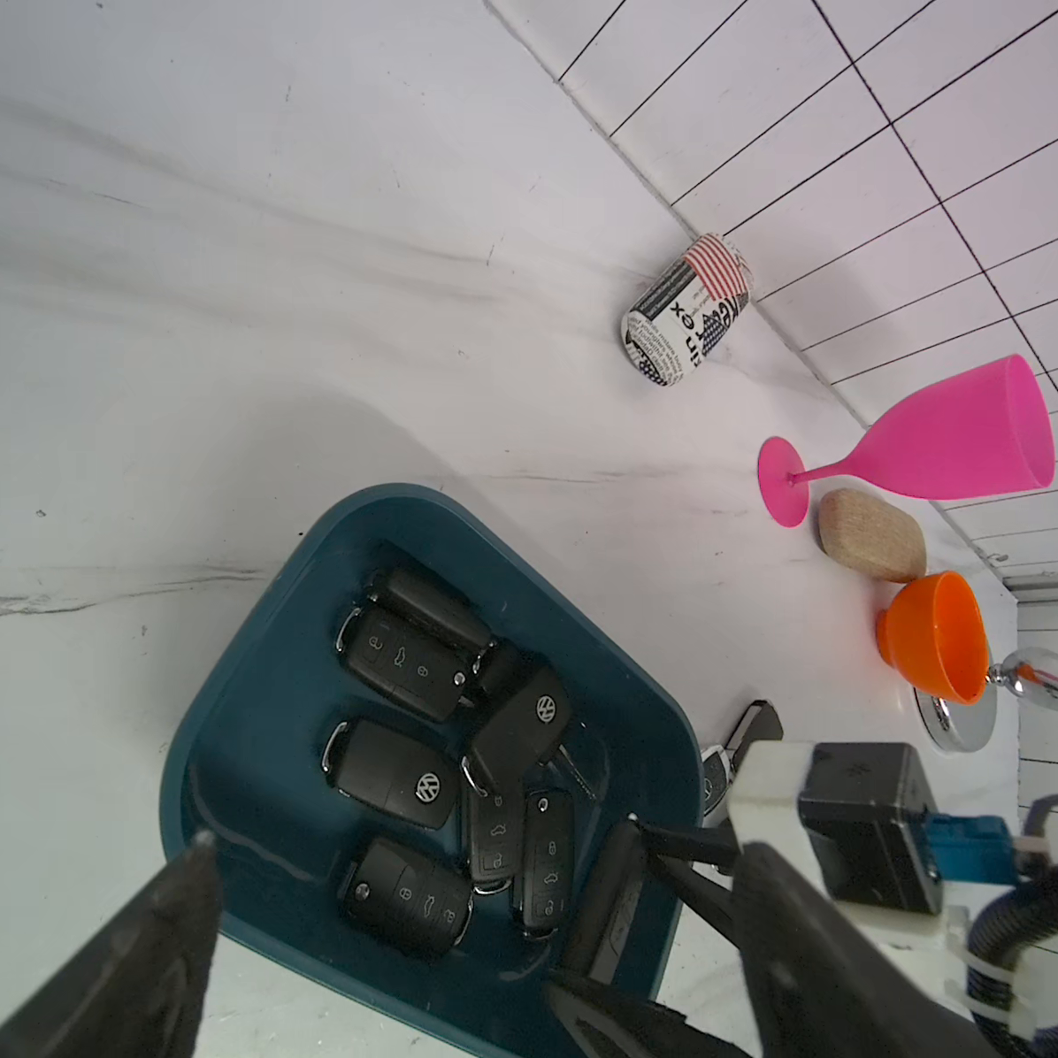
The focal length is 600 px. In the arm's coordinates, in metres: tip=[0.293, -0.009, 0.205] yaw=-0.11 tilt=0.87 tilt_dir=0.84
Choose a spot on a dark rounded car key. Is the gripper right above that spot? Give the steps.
Dark rounded car key: at (402, 897)
Where the gripper would land: (210, 745)
Error right in the image ≈ 0.081 m
Error up in the image ≈ -0.063 m
Image right, in the arm's axes = (cos(yaw), sin(yaw)) = (cos(-0.11), sin(-0.11)) = (0.994, -0.110)
Image up, in the arm's axes = (-sin(yaw), cos(yaw)) = (0.110, 0.994)
Move = error right × image right + error up × image up = 0.081 × (0.994, -0.110) + (-0.063) × (0.110, 0.994) = (0.074, -0.072) m
New position = tip + move = (0.293, -0.009) + (0.074, -0.072) = (0.367, -0.081) m
Length of the move = √(0.074² + (-0.072)²) = 0.103 m
Lined up (within 0.02 m)? 0.103 ≥ 0.02, so no
